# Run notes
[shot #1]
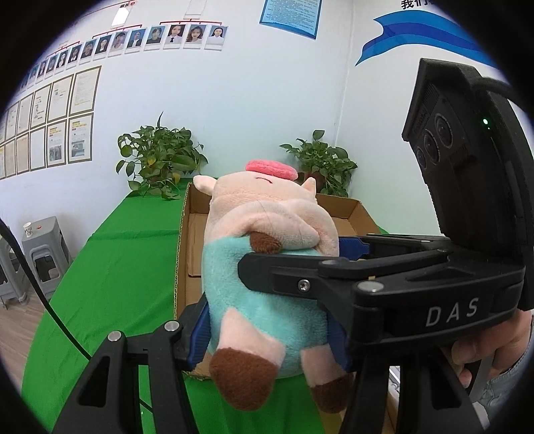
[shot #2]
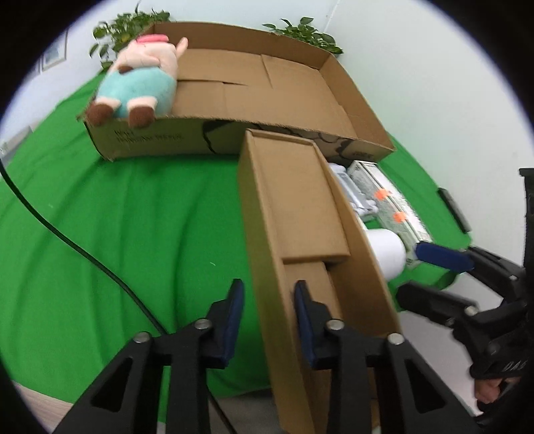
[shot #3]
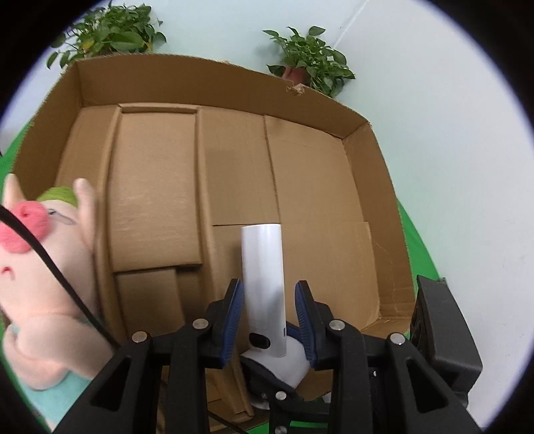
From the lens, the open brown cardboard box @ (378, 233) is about 29.9 cm away.
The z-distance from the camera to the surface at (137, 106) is 12.1 cm.
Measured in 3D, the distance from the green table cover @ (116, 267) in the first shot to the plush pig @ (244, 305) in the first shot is 43.4 cm.
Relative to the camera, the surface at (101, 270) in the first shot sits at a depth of 34.3 cm.
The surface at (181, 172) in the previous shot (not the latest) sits 21.1 cm from the camera.
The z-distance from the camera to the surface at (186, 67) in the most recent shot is 16.4 cm.
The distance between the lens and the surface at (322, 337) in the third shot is 6.8 cm.
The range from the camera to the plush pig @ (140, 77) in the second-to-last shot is 13.4 cm.
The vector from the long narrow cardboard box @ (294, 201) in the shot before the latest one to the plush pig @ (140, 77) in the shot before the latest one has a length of 20.5 cm.
